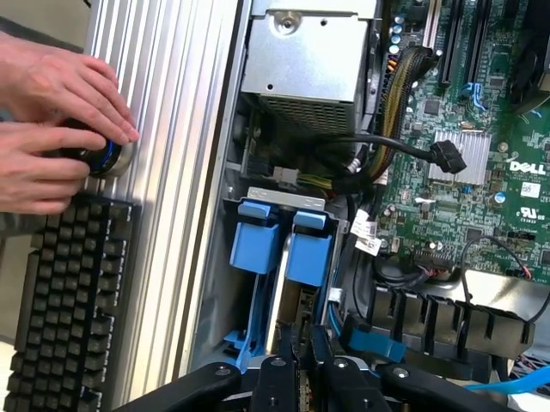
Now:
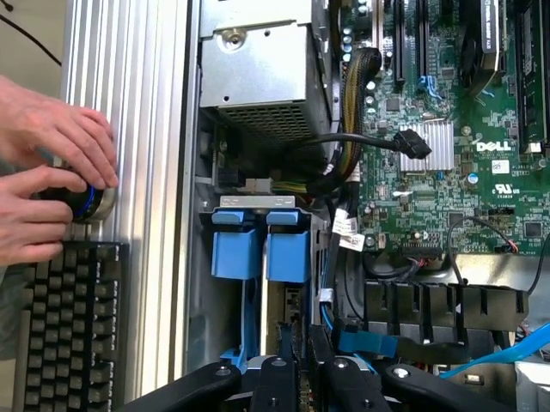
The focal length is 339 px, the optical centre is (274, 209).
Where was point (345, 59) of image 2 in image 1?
[392, 51]
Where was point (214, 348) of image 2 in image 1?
[219, 329]
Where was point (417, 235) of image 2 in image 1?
[431, 245]
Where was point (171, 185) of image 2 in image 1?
[190, 153]
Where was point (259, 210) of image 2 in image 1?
[285, 207]
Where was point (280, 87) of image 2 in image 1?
[329, 84]
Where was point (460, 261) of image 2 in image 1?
[469, 277]
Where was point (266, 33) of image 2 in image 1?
[323, 23]
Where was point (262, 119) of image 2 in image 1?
[302, 111]
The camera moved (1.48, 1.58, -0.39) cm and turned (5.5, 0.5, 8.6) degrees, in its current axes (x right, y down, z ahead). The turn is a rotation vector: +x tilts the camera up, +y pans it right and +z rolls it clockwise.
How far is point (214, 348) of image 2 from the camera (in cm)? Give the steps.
In image 1: (219, 329)
Lens distortion: small
Without the rotation = (219, 329) rotated by (-5.5, -0.5, -8.6) degrees = (236, 375)
Shift in y = 375 - 348 = 27 px
Pixels from centre = 375 - 209 = 166 px
Depth = (focal length × move down - pixels from centre × move ahead) / shift = (339 × 1.58 - 166 × (-0.39)) / 27 = (535.62 - (-64.74)) / 27 = 600.36 / 27 = 22.2 cm
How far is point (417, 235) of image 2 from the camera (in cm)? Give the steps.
In image 1: (431, 245)
Lens distortion: small
Without the rotation = (431, 245) rotated by (-5.5, -0.5, -8.6) degrees = (435, 254)
Shift in y = 254 - 235 = 19 px
Pixels from centre = 254 - 209 = 45 px
Depth = (focal length × move down - pixels from centre × move ahead) / shift = (339 × 1.58 - 45 × (-0.39)) / 19 = (535.62 - (-17.55)) / 19 = 553.17 / 19 = 29.1 cm
